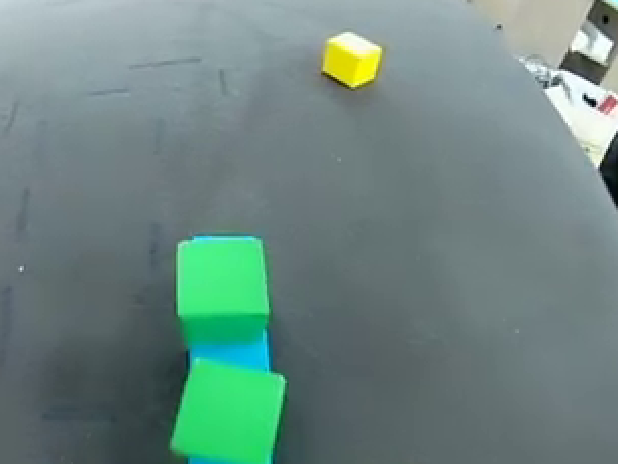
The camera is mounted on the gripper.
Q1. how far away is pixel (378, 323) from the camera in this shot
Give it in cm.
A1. 21.0 centimeters

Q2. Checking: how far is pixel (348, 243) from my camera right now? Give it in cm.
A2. 23.5 centimeters

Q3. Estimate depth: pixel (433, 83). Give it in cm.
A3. 35.4 centimeters

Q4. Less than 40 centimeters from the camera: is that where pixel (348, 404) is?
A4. yep

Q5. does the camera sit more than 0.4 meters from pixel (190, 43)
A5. nope

